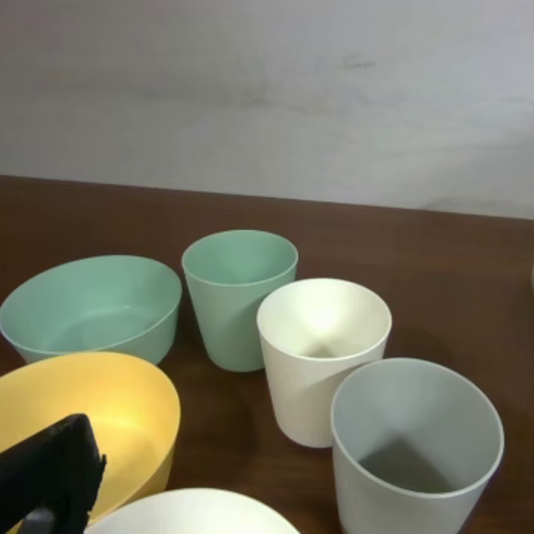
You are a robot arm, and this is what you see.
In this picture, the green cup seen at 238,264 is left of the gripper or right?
Left, judging by the image.
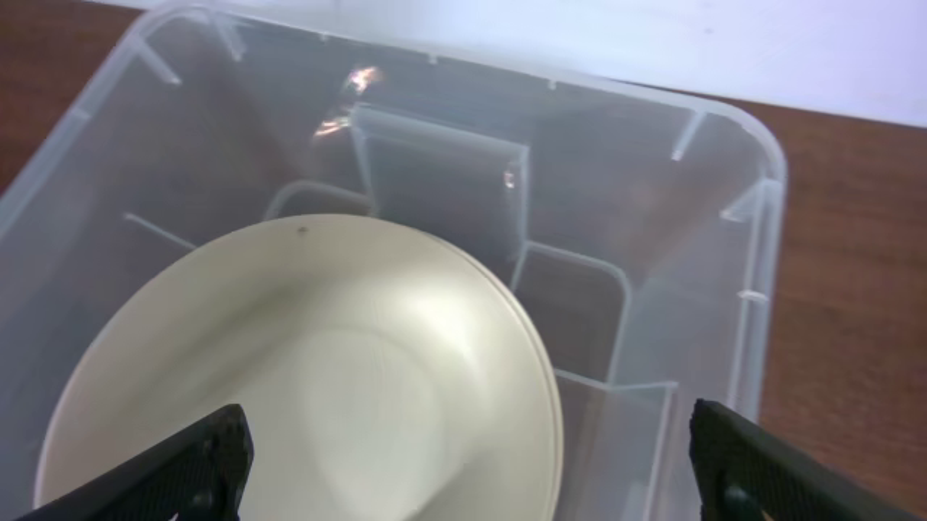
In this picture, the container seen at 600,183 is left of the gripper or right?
Right, judging by the image.
